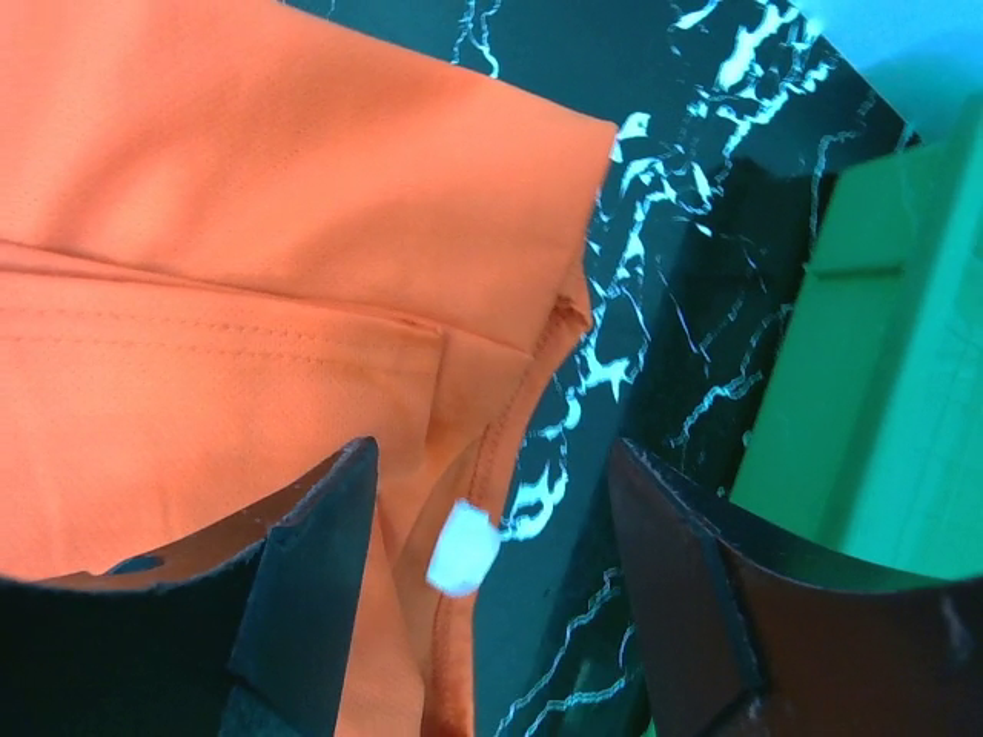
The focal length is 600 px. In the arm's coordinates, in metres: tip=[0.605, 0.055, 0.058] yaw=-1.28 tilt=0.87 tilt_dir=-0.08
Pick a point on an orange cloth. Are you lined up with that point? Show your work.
Orange cloth: at (292, 237)
Spot straight below the gripper: (451, 434)
Error right in the image ≈ -0.042 m
Error up in the image ≈ 0.054 m
Image right, in the arm's axes = (cos(yaw), sin(yaw)) = (cos(-1.28), sin(-1.28)) = (0.287, -0.958)
Image up, in the arm's axes = (-sin(yaw), cos(yaw)) = (0.958, 0.287)
Move = error right × image right + error up × image up = -0.042 × (0.287, -0.958) + 0.054 × (0.958, 0.287) = (0.040, 0.056) m
Goal = tip + move = (0.605, 0.055) + (0.040, 0.056) = (0.645, 0.111) m
Distance to move = √(0.040² + 0.056²) = 0.069 m
Lined up (within 0.02 m)? 0.069 ≥ 0.02, so no
